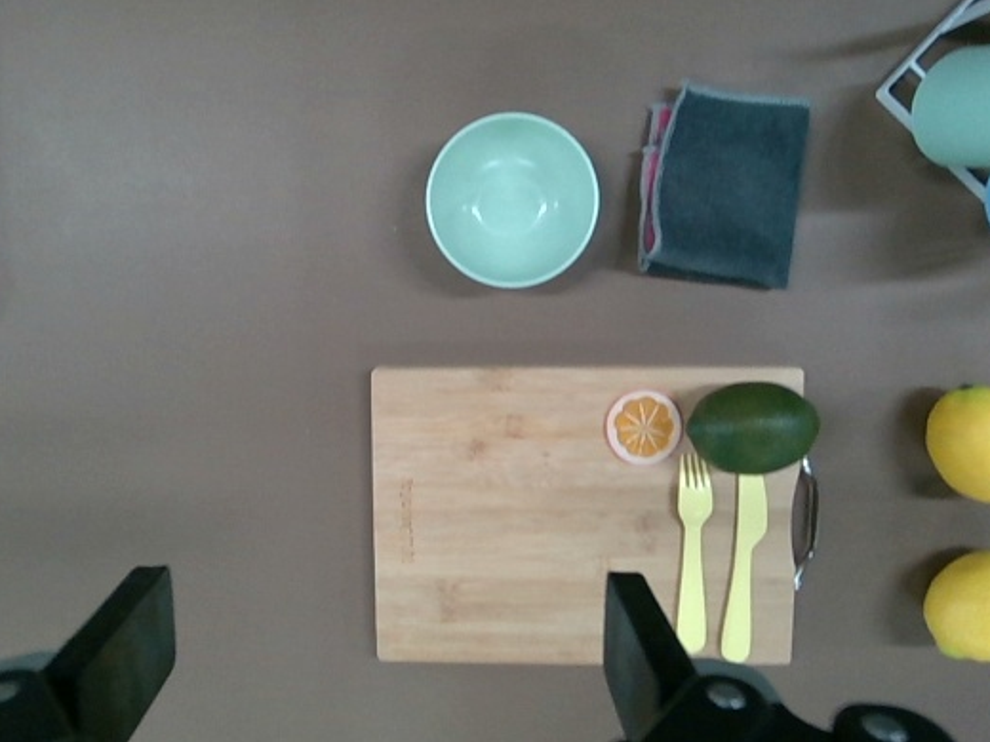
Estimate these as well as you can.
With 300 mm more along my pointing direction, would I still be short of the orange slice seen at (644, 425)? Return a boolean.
true
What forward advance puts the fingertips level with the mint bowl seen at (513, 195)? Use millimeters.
About 400 mm along the axis.
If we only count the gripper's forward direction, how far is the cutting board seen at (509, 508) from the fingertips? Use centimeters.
Estimated 39.6 cm.
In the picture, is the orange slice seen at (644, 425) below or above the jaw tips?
The orange slice seen at (644, 425) appears above the jaw tips in the picture.
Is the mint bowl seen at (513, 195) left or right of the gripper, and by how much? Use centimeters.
Looks like 6.6 cm right.
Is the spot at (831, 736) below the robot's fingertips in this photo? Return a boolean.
True.
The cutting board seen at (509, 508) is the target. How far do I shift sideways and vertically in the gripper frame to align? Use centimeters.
Shift 6.5 cm right and 13.2 cm down.
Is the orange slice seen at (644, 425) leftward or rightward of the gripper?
I'd say right.
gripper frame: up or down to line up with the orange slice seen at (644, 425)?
The gripper should go down.
